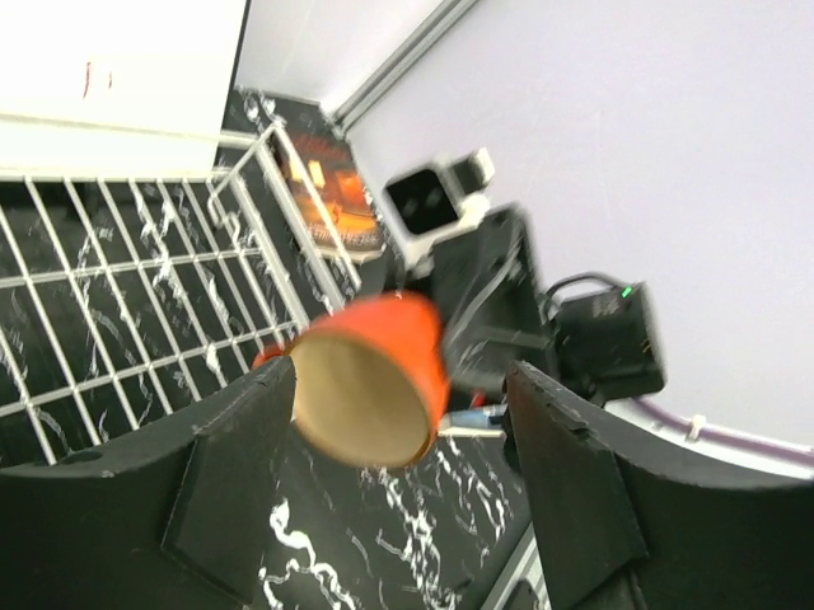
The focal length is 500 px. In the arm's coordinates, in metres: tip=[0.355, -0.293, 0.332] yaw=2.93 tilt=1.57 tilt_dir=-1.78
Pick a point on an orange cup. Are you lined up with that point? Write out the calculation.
Orange cup: at (372, 394)
Spot straight below the gripper: (66, 560)
Error right in the image ≈ 0.016 m
Error up in the image ≈ 0.014 m
Image right, in the arm's axes = (cos(yaw), sin(yaw)) = (cos(2.93), sin(2.93)) = (-0.978, 0.210)
Image up, in the arm's axes = (-sin(yaw), cos(yaw)) = (-0.210, -0.978)
Move = error right × image right + error up × image up = 0.016 × (-0.978, 0.210) + 0.014 × (-0.210, -0.978) = (-0.019, -0.010) m
Goal = tip + move = (0.355, -0.293) + (-0.019, -0.010) = (0.336, -0.303) m
Distance to move = √((-0.019)² + (-0.010)²) = 0.021 m
Lined up (within 0.02 m)? 0.021 ≥ 0.02, so no
